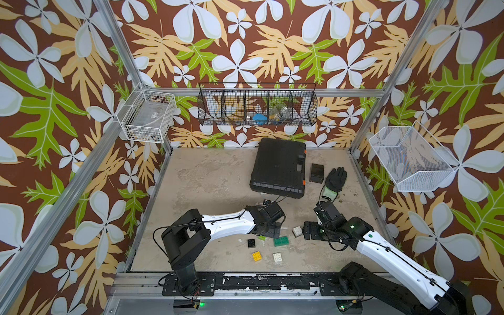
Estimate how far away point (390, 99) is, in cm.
93.7
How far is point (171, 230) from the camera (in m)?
0.48
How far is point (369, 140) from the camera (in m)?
0.86
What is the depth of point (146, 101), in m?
0.95
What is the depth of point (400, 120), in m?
0.87
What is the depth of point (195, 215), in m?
0.48
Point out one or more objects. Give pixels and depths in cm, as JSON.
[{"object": "yellow lego brick", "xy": [257, 256], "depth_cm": 81.2}, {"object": "white wire basket", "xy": [148, 115], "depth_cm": 86.9}, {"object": "black wire basket", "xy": [246, 104], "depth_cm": 98.8}, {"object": "white mesh basket", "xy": [412, 161], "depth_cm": 80.4}, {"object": "black base mounting rail", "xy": [202, 286], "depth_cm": 75.1}, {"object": "white lego brick", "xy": [277, 258], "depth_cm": 80.4}]
